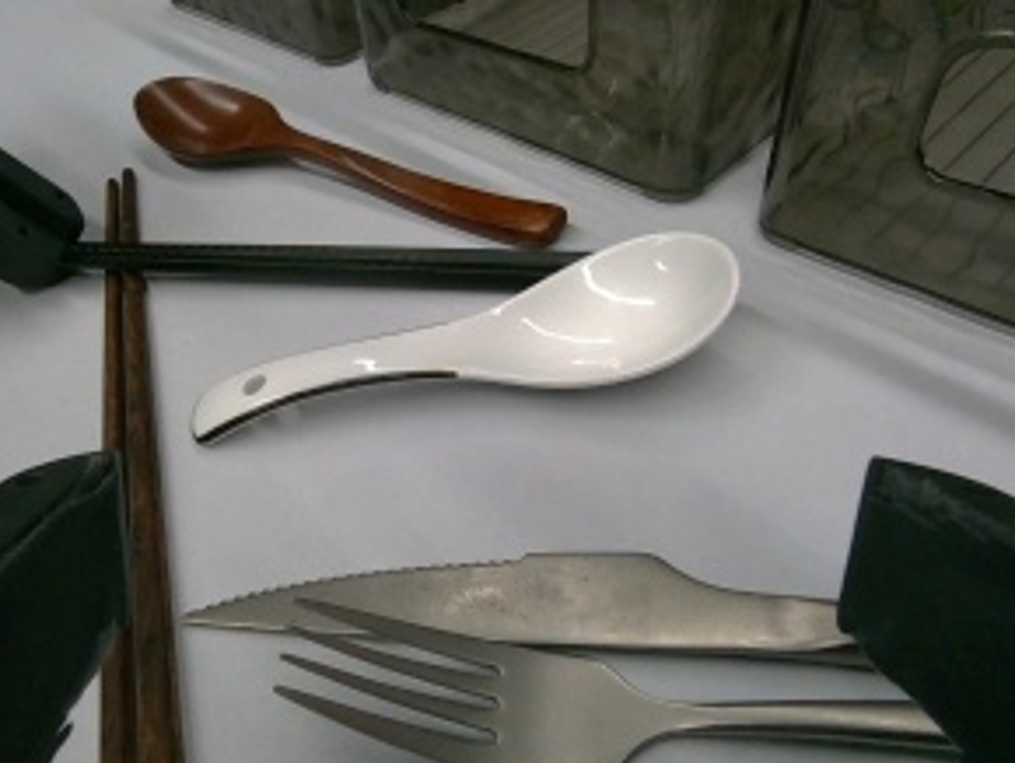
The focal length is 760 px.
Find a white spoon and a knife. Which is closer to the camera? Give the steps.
White spoon: pixel (631, 306), depth: about 18.1 cm
Knife: pixel (614, 603), depth: about 14.4 cm
Depths: 14.4 < 18.1
Closer: knife
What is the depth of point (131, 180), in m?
0.28
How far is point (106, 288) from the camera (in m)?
0.24
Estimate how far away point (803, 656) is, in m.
0.13
